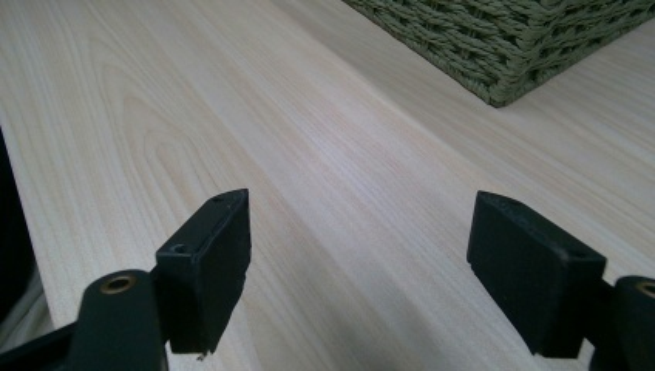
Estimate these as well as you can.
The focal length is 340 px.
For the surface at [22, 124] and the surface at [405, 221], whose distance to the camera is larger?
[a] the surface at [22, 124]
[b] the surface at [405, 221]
a

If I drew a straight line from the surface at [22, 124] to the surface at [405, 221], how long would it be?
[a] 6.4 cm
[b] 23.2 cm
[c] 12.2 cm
b

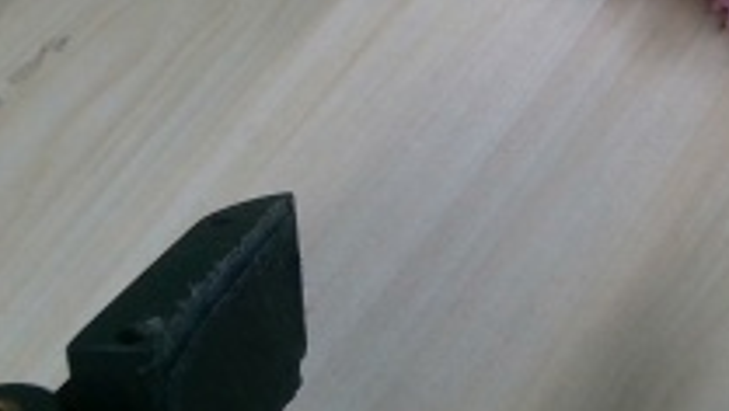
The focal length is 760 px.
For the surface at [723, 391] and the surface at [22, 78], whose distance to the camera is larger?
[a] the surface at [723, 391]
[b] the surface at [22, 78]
b

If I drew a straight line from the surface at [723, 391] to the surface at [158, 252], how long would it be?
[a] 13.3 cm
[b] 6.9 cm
a

